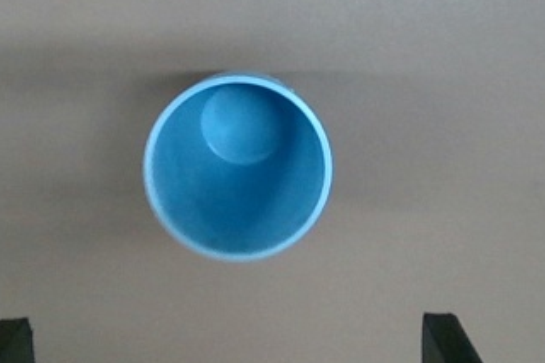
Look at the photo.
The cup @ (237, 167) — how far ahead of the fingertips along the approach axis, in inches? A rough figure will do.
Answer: Approximately 8 inches.
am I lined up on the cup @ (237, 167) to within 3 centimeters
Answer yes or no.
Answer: Yes.
